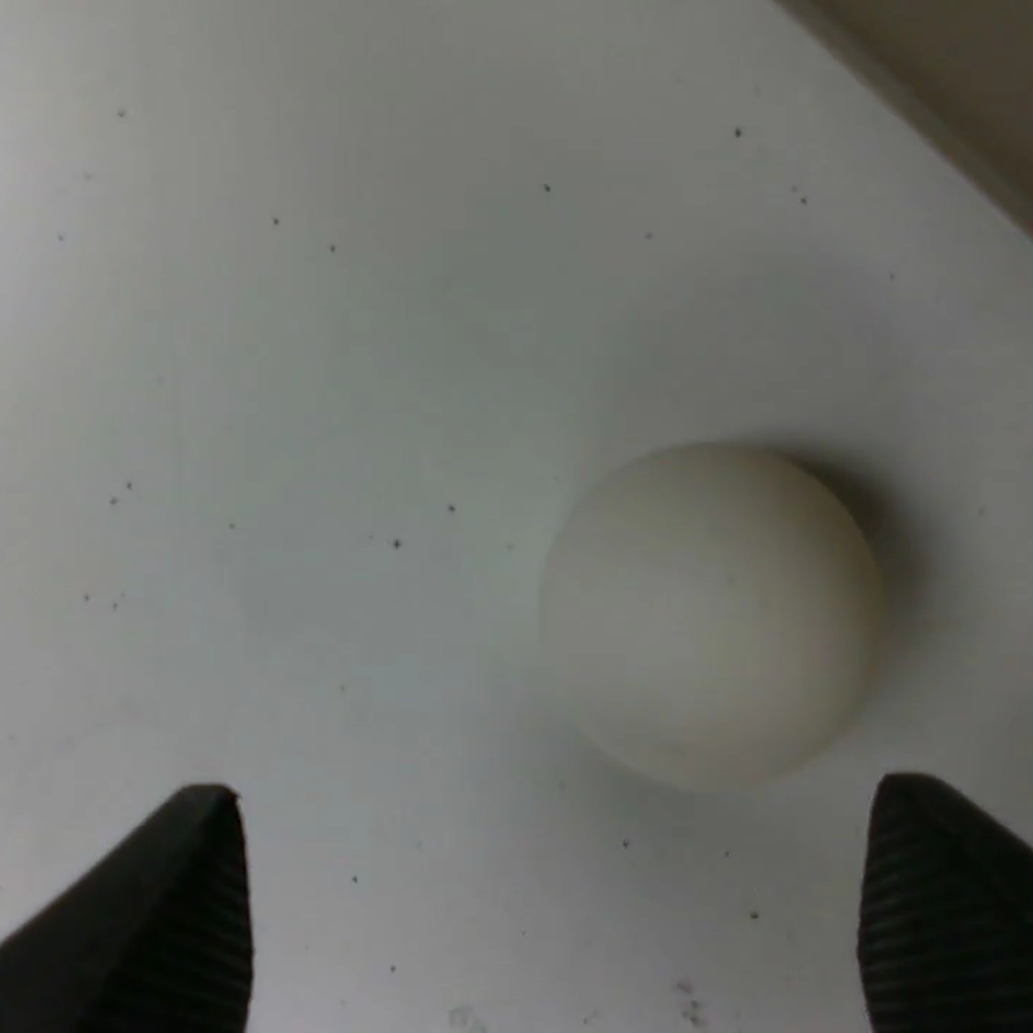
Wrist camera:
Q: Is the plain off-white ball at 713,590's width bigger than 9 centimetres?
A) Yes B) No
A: B
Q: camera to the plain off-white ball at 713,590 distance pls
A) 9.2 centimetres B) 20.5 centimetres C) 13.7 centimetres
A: C
